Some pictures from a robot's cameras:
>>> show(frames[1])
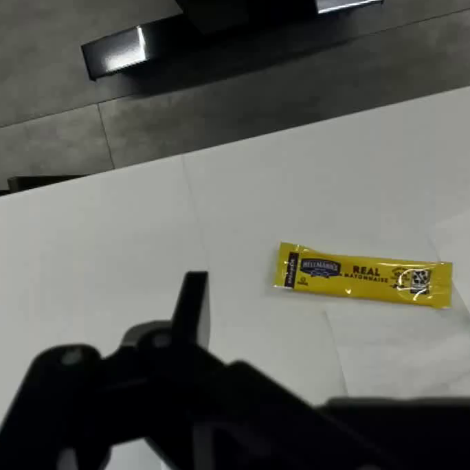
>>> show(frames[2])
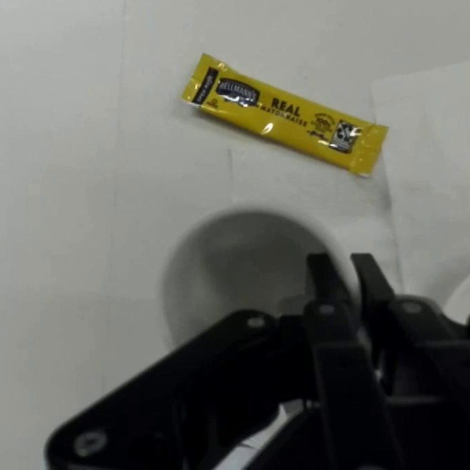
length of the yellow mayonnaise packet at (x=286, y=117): 11.1 centimeters.
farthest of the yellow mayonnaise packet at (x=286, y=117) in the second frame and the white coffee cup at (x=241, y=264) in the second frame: The yellow mayonnaise packet.
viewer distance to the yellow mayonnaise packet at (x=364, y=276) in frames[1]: 31.3 centimeters.
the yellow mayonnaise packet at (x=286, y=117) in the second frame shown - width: 2.7 centimeters.
